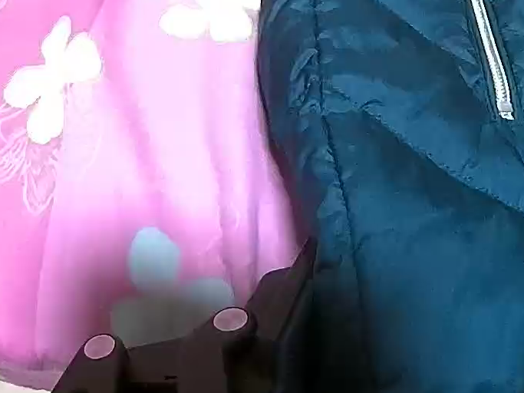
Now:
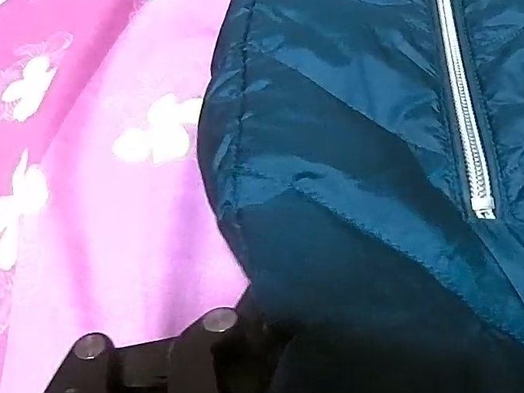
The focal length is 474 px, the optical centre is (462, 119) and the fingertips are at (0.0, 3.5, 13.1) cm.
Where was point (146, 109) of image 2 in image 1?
out of view
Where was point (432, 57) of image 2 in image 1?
out of view
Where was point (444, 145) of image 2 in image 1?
[474, 58]
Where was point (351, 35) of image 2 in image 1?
out of view
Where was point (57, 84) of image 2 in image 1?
out of view
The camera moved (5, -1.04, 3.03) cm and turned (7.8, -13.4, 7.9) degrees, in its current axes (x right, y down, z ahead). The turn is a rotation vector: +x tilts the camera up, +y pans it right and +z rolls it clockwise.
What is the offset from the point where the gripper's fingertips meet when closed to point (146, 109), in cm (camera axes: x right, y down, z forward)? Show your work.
In image 1: out of view, so can't triangulate
Depth by eye ≈ 14.6 cm
Right of the camera ≈ -11.6 cm
Down from the camera ≈ -0.4 cm
Offset = (right, down, depth) - fingertips = (-11.6, -0.4, 14.6) - (0.0, 3.5, 13.1) = (-11.6, -3.9, 1.5) cm
Is that point where the fingertips would close? no
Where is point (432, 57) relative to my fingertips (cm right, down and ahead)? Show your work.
In image 1: out of view, so can't triangulate
Depth by eye ≈ 17.0 cm
Right of the camera = (x - centre x) · depth / focal length = (432 - 462) · 17.0 / 474 = -1.1 cm
Down from the camera = (y - centre y) · depth / focal length = (57 - 119) · 17.0 / 474 = -2.2 cm
Offset = (right, down, depth) - fingertips = (-1.1, -2.2, 17.0) - (0.0, 3.5, 13.1) = (-1.1, -5.7, 3.9) cm
Is that point where the fingertips would close? no
